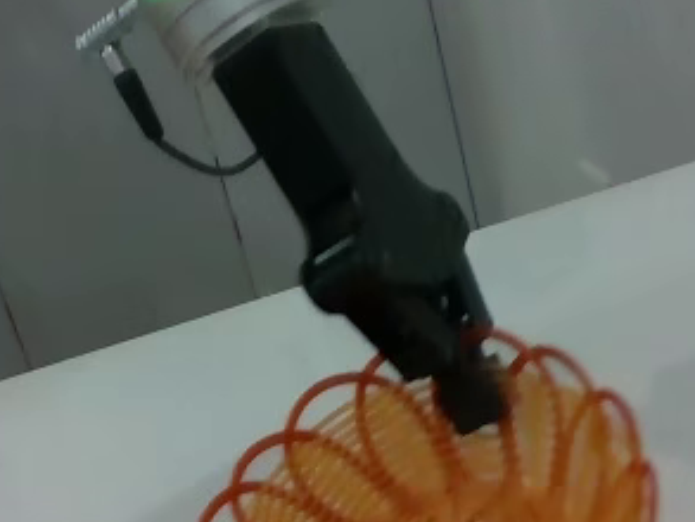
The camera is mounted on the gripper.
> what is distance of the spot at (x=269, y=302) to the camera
Approx. 788 mm
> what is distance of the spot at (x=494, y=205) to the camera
Approx. 2146 mm
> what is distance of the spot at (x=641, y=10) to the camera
Approx. 1290 mm
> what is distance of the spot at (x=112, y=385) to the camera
Approx. 730 mm
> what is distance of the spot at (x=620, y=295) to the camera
Approx. 707 mm
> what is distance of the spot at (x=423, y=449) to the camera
Approx. 471 mm
